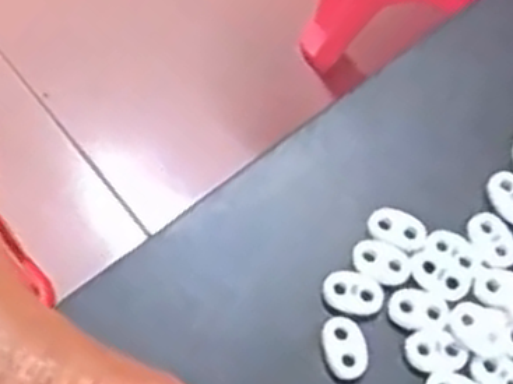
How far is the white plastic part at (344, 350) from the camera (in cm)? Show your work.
Edges: (345, 316), (345, 383)
Actual size ≈ 2.5 cm
Size in pixels = 383 − 316 = 67 px
Focal length ≈ 1010 px
Distance from the camera = focal length × actual size ÷ size in pixels = 1010 × 2.5 ÷ 67 = 37.7 cm
